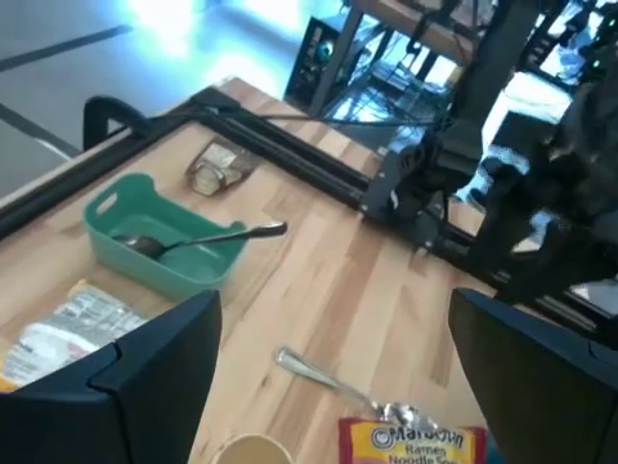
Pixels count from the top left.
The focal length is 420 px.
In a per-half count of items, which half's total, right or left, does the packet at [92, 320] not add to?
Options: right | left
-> right
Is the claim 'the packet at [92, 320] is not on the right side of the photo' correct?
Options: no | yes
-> yes
